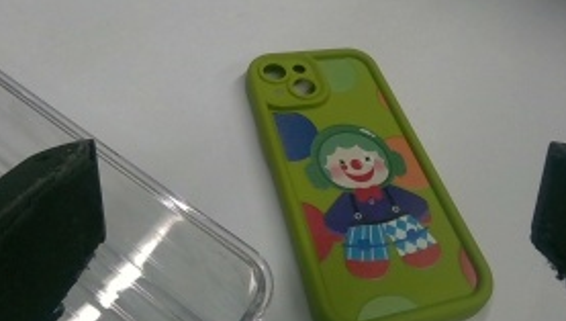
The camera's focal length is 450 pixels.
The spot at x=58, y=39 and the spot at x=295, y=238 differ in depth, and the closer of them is the spot at x=295, y=238.
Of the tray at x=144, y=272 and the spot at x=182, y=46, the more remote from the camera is the spot at x=182, y=46.
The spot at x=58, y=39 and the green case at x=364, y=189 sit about 0.189 meters from each other.
